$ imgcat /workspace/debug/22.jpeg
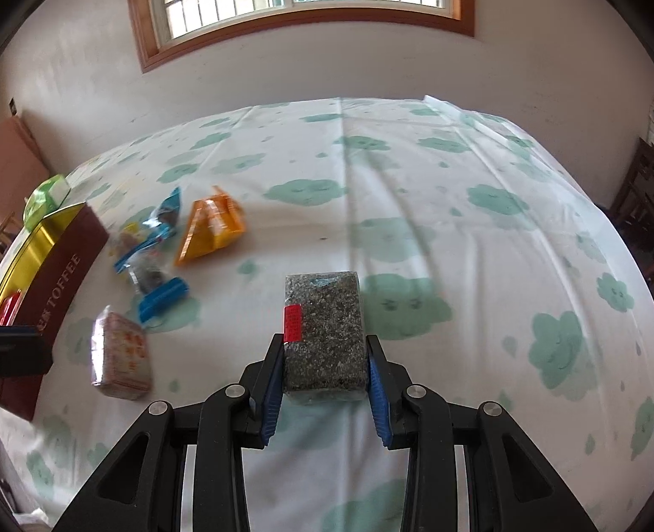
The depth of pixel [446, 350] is 12.5cm.
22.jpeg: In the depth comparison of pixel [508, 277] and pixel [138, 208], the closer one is pixel [508, 277].
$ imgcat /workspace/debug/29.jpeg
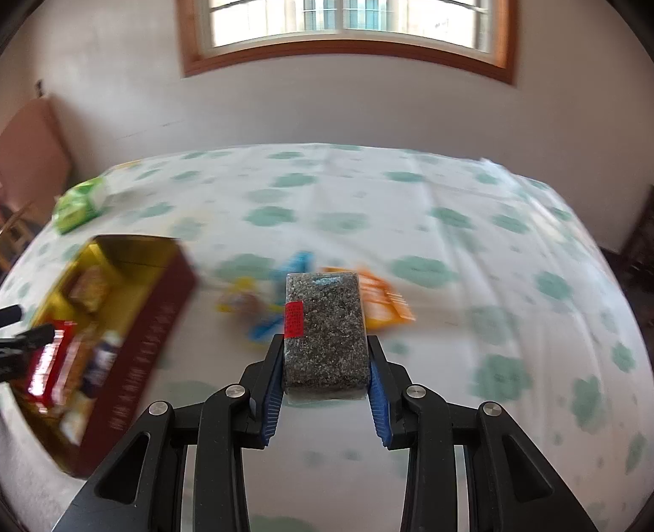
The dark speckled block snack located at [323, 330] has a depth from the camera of 10.7cm.
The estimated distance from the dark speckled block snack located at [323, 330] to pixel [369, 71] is 113.2cm.
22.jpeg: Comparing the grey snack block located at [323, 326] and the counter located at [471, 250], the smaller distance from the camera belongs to the grey snack block.
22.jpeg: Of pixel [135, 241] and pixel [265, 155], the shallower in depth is pixel [135, 241].
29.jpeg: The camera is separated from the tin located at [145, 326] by 16.6cm.
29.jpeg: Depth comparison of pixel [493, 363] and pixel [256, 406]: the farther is pixel [493, 363].
